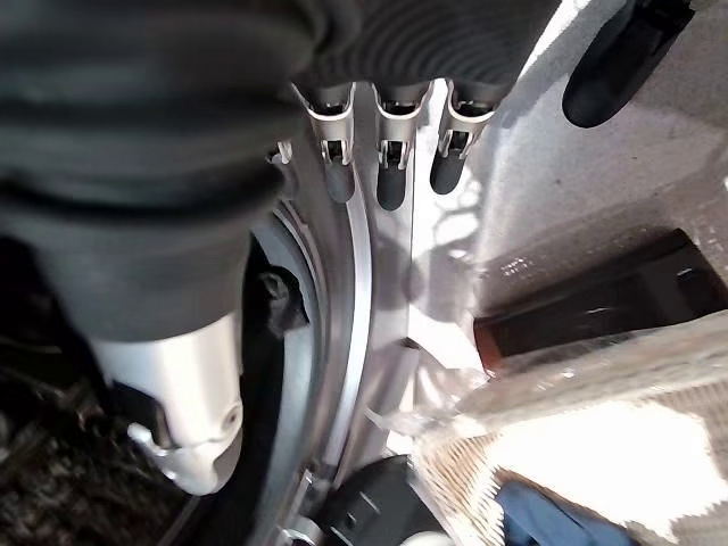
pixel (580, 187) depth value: 0.52 meters
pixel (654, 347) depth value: 0.20 meters
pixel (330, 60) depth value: 0.07 meters
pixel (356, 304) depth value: 0.43 meters
